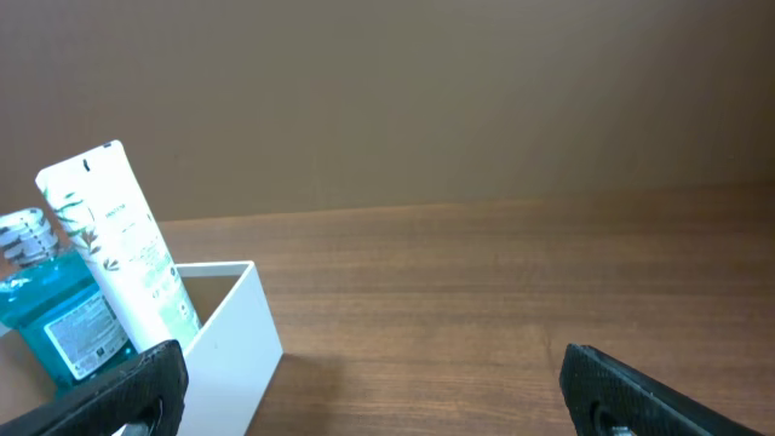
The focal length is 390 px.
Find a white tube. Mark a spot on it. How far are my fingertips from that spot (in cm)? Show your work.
Where the fingertips would meet: at (383, 361), depth ≈ 9.5 cm
White tube: at (90, 188), depth ≈ 25.2 cm
Ahead = object depth − fingertip depth = 25.2 − 9.5 = 15.7 cm
Right of the fingertips ≈ -19.0 cm
Down from the fingertips ≈ -5.3 cm
Total distance = √(ahead² + right² + down²) = √(15.7² + (-19.0)² + (-5.3)²) = 25.2 cm
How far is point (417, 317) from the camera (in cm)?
39.0
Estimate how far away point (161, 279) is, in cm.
29.1
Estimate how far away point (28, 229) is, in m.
0.274
